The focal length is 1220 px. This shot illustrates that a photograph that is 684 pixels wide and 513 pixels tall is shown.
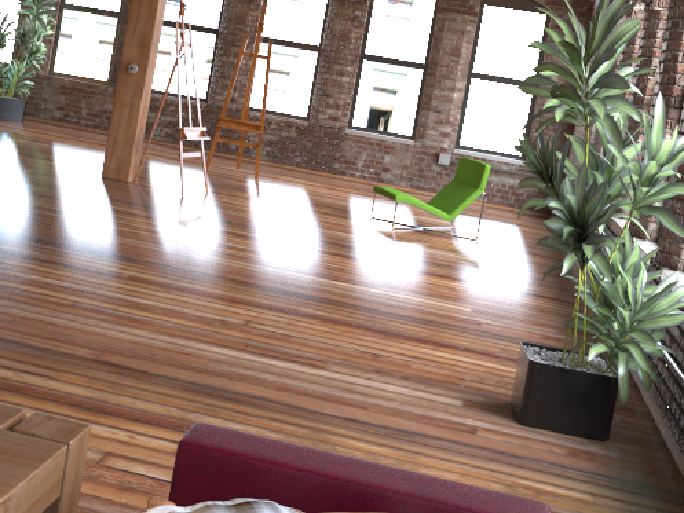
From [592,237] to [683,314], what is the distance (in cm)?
54

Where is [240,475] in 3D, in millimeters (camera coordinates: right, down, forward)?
(-236, 495, 2868)

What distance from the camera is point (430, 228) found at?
1283cm

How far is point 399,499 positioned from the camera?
283 cm

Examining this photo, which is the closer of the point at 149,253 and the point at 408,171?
the point at 149,253

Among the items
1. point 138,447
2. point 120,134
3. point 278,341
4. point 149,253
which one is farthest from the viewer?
point 120,134

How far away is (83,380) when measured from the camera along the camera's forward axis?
5.27 meters

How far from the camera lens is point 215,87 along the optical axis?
55.2 ft

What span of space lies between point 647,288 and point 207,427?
3.59 meters

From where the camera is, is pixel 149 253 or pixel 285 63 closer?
pixel 149 253

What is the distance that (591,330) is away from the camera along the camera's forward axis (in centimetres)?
602

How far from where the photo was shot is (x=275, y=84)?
55.3 ft

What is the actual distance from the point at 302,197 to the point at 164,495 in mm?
9576

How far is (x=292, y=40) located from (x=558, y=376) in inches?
456

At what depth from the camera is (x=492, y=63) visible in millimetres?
16485

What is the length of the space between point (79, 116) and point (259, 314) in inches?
419

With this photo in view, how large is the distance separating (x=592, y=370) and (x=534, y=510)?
3159 millimetres

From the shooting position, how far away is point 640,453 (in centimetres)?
586

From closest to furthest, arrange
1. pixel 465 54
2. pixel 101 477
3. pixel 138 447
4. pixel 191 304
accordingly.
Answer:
1. pixel 101 477
2. pixel 138 447
3. pixel 191 304
4. pixel 465 54

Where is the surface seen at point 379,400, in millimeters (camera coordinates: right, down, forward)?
(168, 665, 5870)

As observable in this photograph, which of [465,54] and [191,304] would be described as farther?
[465,54]

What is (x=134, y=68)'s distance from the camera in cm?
1194

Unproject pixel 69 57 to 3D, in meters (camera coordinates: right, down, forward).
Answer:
(-3.92, -2.85, 17.16)
